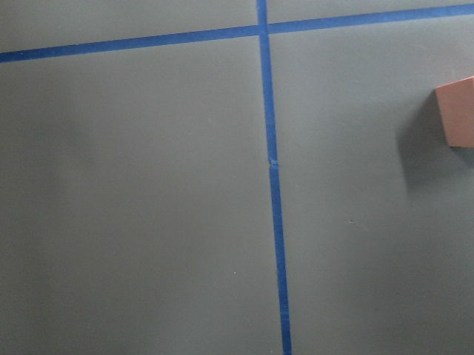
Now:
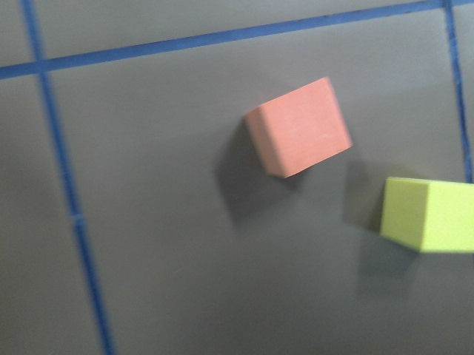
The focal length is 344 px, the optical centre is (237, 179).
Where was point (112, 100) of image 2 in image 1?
[318, 64]
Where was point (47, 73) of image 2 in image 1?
[267, 36]
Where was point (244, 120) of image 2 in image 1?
[434, 93]
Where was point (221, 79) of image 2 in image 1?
[418, 52]
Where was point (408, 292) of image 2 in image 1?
out of view
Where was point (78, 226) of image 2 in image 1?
[273, 170]
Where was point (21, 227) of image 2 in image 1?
[227, 164]
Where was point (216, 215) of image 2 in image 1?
[393, 178]
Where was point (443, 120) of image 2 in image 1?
out of view
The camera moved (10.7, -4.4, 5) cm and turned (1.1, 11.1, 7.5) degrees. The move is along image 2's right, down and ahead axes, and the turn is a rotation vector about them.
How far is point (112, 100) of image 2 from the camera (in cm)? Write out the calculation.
Match in image 1: (318, 64)
Lens distortion: small
Corrected for the turn = (318, 64) rotated by (-1.1, -11.1, -7.5) degrees = (235, 69)
Shift in x = 235 - 112 = 123 px
Pixels from centre = 235 - 237 = -2 px
Depth = (focal length * move right - pixels from centre * move ahead) / shift = (344 * 10.7 - (-2) * 5) / 123 = (3680.8 - (-10)) / 123 = 3690.8 / 123 = 30.0 cm
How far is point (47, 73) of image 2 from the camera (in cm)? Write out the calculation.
Match in image 1: (267, 36)
Lens distortion: small
Corrected for the turn = (267, 36) rotated by (-1.1, -11.1, -7.5) degrees = (182, 44)
Shift in x = 182 - 47 = 135 px
Pixels from centre = 182 - 237 = -55 px
Depth = (focal length * move right - pixels from centre * move ahead) / shift = (344 * 10.7 - (-55) * 5) / 135 = (3680.8 - (-275)) / 135 = 3955.8 / 135 = 29.3 cm
